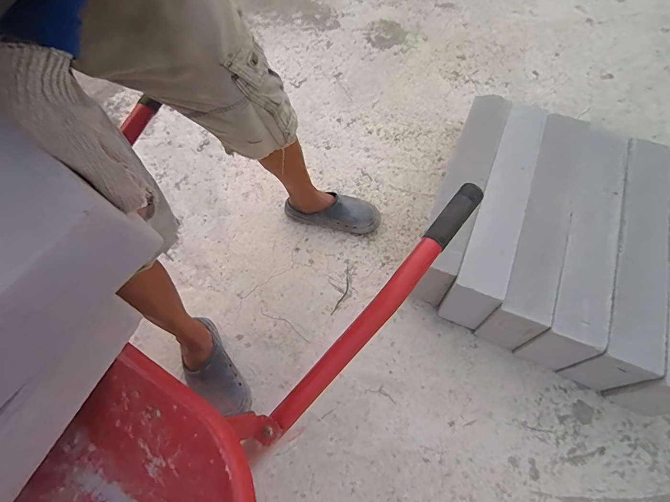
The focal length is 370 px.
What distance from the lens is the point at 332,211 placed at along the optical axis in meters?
1.045

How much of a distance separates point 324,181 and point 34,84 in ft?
2.929

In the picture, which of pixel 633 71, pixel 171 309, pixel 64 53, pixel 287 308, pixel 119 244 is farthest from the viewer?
pixel 633 71

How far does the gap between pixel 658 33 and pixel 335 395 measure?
176.9cm

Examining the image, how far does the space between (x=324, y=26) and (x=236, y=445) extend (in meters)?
1.591

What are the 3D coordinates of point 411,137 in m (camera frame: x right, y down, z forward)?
(0.252, -0.374, 1.221)

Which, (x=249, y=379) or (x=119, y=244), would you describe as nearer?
(x=119, y=244)

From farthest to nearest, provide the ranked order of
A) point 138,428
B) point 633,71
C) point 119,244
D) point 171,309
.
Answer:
1. point 633,71
2. point 171,309
3. point 138,428
4. point 119,244

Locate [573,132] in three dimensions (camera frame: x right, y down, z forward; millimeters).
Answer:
(595, -296, 924)

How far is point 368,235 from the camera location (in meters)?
1.068

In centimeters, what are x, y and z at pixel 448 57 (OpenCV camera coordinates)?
(42.9, -73.3, 140.1)

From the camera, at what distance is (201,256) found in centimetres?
105.3

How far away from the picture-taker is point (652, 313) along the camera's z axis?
0.731 meters

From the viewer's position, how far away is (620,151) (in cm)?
88.3

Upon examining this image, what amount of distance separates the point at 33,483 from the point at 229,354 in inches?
17.38

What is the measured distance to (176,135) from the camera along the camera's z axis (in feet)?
4.128

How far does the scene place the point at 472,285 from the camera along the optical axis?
76.1cm

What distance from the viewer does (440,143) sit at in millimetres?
1209

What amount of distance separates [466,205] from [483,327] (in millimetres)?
457

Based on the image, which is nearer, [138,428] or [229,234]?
[138,428]

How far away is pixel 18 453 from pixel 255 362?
0.538m

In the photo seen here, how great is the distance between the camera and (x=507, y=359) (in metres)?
0.880

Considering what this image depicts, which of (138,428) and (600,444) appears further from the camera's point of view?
(600,444)
